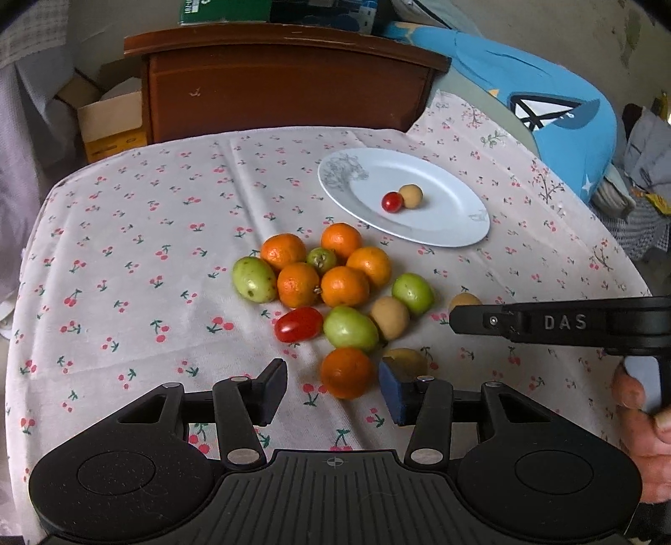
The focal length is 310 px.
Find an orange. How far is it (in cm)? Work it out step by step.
Position in the image: (346, 372)
Opposite edges: (325, 388), (369, 357)
Apparent span = sqrt((369 - 325)^2 + (388 - 357)^2) = 54 px
True span: about 3.0 cm
Depth = focal length * true span / apparent span = 310 * 3.0 / 54 = 17.2 cm
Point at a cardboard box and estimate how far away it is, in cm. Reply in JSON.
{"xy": [109, 122], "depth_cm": 37.3}
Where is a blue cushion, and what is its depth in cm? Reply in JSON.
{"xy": [545, 105], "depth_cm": 28.9}
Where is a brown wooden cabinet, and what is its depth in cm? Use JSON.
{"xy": [285, 88], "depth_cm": 37.5}
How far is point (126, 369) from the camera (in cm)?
15.9
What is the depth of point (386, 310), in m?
0.201
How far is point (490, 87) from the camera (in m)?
0.355
